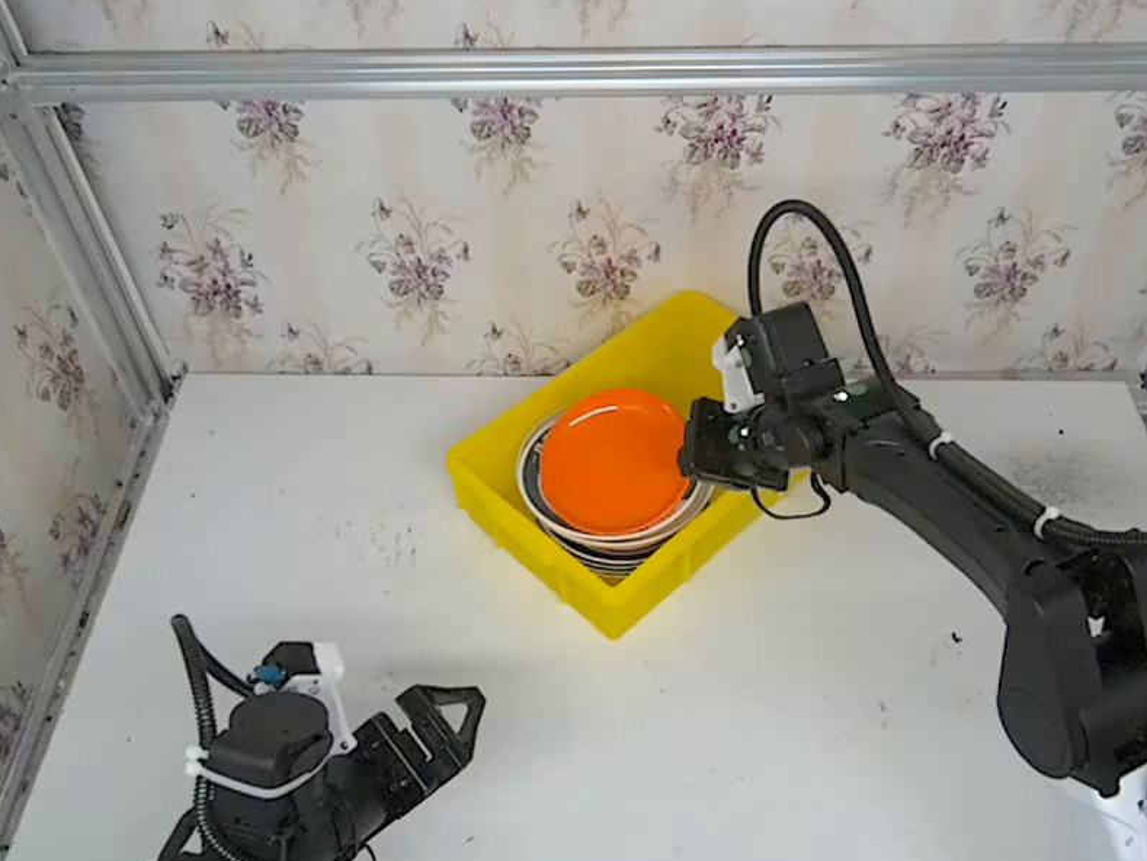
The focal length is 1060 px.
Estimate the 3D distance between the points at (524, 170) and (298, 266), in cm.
28.4
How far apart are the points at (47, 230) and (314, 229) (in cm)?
25.8
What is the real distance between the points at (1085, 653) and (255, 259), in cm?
95.5
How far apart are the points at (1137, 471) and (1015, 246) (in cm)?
28.5
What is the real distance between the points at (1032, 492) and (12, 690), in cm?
103.7
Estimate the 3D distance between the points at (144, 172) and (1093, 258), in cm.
103.6
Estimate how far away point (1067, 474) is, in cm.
116.1
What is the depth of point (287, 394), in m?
1.257
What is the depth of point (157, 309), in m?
1.204
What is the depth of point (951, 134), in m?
1.087
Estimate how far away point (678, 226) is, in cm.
115.8
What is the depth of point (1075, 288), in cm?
121.7
